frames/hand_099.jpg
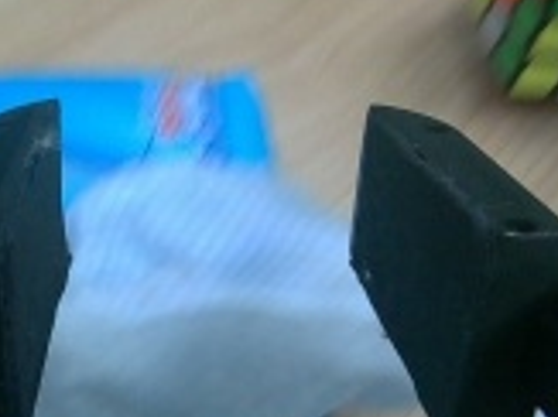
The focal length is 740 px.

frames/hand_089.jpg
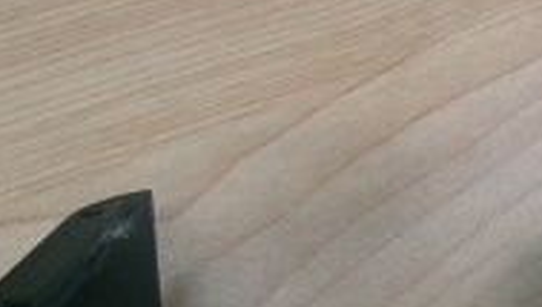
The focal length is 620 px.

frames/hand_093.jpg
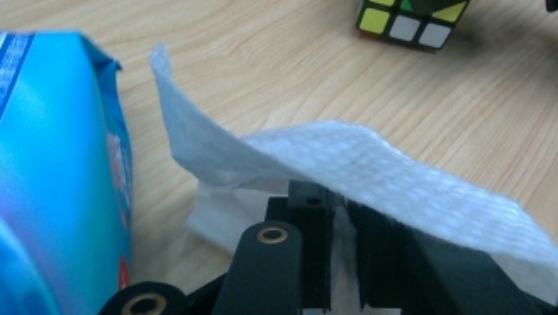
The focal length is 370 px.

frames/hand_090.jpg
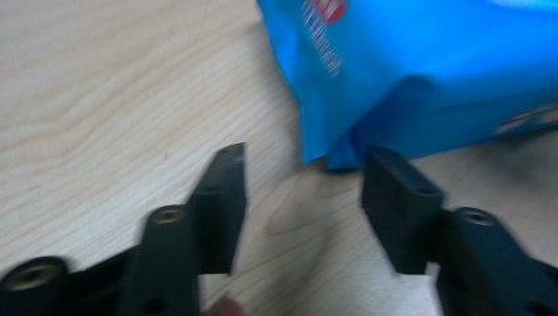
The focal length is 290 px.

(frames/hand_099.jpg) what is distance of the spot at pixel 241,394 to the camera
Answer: 15.7 cm.
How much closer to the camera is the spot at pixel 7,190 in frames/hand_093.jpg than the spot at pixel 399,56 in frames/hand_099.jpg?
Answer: 25.3 cm.
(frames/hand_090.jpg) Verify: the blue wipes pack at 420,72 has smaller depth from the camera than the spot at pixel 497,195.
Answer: Yes.
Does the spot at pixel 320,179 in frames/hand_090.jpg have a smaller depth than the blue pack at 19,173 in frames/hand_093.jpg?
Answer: No.
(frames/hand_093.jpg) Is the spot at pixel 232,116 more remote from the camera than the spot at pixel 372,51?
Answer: No.
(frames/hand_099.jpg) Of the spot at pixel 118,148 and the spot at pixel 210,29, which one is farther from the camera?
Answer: The spot at pixel 210,29.
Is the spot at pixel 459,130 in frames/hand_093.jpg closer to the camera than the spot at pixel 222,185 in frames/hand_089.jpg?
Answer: No.
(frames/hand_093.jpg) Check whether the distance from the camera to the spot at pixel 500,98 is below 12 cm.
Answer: No.
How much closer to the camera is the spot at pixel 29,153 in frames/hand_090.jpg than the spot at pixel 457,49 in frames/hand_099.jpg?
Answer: 20.3 cm.
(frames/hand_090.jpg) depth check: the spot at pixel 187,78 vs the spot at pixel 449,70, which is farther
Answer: The spot at pixel 187,78.
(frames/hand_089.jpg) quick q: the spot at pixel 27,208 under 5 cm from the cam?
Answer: No.
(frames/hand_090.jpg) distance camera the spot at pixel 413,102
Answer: 9.0 cm.
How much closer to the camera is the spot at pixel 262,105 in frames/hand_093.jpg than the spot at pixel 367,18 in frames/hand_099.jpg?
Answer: 16.2 cm.
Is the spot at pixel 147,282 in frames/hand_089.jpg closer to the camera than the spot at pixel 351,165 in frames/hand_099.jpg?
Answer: Yes.
